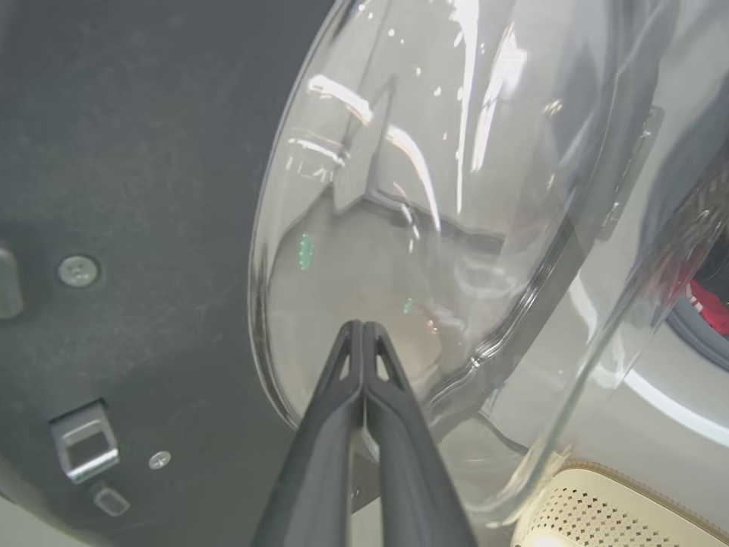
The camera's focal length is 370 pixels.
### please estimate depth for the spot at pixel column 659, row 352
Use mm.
Estimated at 401 millimeters.

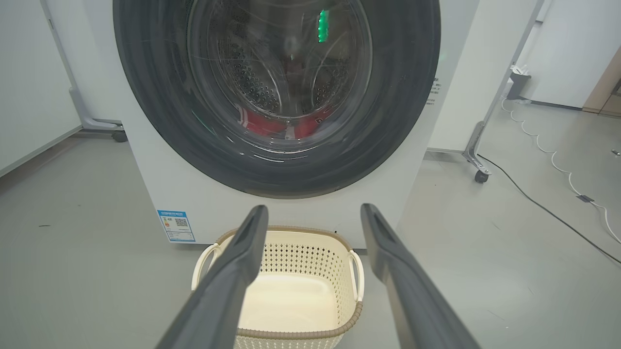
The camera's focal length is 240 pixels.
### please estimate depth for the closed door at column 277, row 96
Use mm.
Estimated at 452 millimeters.

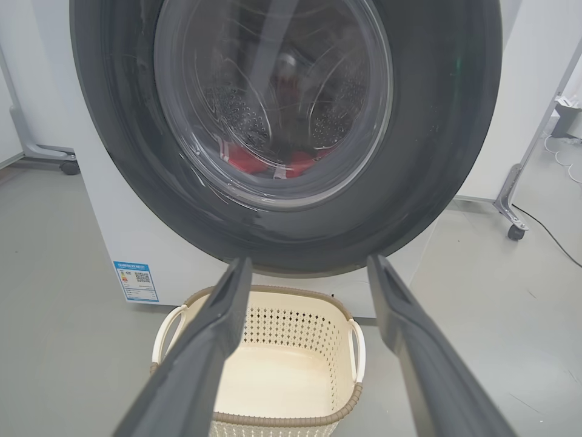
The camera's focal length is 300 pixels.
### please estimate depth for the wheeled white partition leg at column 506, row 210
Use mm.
Estimated at 1085 millimeters.

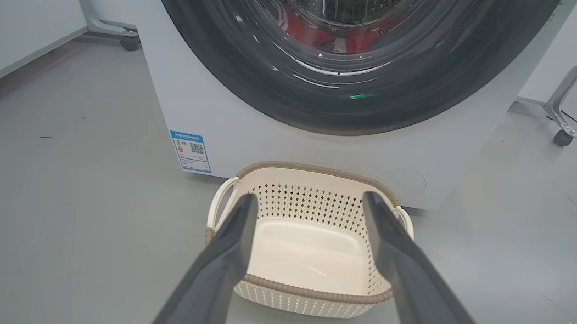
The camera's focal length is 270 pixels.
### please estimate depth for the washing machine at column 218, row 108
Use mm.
Estimated at 467 millimeters.

